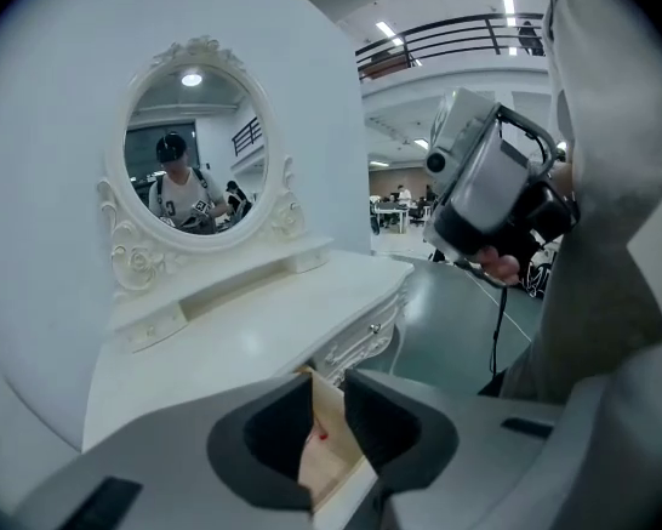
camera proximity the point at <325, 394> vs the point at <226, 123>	point at <325, 394>
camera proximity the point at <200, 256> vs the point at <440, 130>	point at <440, 130>
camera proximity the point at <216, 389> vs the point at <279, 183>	point at <216, 389>
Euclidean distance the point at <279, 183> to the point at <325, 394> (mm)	667
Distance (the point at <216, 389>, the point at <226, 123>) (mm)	6008
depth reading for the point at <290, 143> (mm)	640
